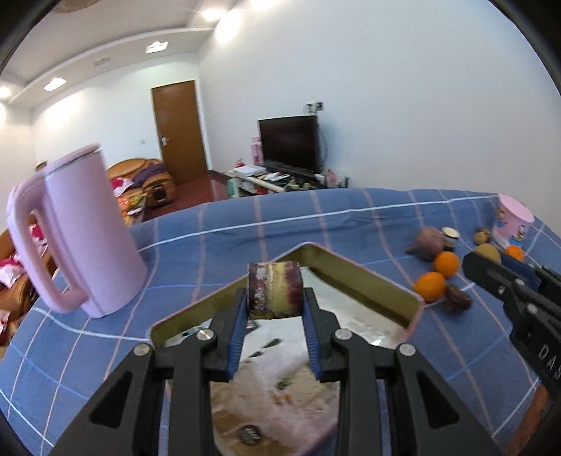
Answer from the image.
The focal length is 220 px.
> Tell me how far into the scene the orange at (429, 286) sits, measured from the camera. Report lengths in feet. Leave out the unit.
0.6
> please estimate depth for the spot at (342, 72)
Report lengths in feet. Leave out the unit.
3.6
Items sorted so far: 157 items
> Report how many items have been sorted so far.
157 items
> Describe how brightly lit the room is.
Brightly lit
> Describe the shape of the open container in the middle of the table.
It is a rectangular container with rounded corners.
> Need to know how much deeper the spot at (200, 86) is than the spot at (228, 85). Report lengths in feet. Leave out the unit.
2.6
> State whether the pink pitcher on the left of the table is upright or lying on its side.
Upright
